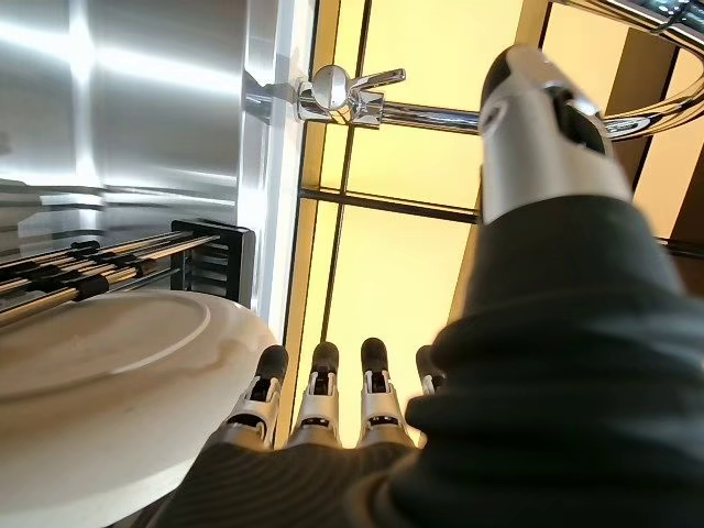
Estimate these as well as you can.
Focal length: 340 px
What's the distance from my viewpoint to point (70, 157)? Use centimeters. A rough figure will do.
37 centimeters.
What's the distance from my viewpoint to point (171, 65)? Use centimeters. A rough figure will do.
33 centimeters.
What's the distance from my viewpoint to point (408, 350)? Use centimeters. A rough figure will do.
56 centimeters.
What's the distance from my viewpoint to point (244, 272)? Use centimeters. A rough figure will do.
39 centimeters.
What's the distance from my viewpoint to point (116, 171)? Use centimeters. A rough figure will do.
36 centimeters.
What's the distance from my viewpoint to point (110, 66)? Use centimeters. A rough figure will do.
34 centimeters.
